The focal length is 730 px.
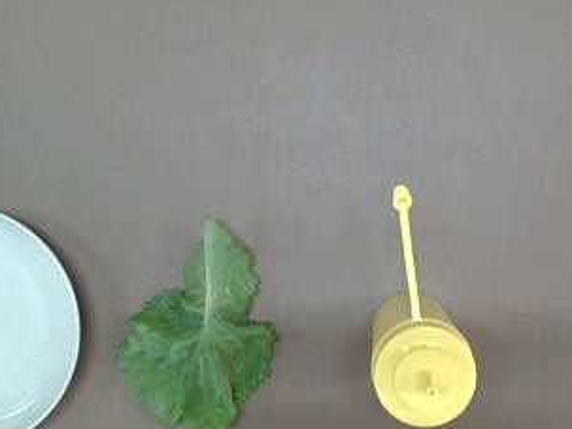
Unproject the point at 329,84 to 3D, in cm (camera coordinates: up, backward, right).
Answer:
(10.4, -59.0, 3.6)

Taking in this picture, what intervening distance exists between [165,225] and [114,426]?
0.560 feet

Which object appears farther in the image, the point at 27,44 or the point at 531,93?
the point at 27,44

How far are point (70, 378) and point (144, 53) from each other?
10.43 inches

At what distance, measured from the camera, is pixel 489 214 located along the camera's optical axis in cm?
57.5

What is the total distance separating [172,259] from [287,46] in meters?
0.196

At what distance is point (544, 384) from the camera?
22.44 inches

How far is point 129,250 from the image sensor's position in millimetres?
611

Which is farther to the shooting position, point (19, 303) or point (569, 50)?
point (19, 303)

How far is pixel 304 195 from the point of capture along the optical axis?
59.3 cm

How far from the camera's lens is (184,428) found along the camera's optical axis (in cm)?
60.8

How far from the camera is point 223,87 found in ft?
1.969

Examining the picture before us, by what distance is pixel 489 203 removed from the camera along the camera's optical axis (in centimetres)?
57.5

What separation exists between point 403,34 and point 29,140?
12.35 inches

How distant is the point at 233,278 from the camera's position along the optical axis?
0.592 metres

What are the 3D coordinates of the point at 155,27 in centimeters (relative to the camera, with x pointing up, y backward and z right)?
(15.0, -60.7, -10.3)

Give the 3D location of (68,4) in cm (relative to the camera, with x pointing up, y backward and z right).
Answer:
(16.8, -61.5, -17.2)

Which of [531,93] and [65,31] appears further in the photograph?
[65,31]

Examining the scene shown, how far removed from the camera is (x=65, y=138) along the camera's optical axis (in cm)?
61.6

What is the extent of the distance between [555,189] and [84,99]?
1.271ft

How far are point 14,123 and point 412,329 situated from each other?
1.256ft
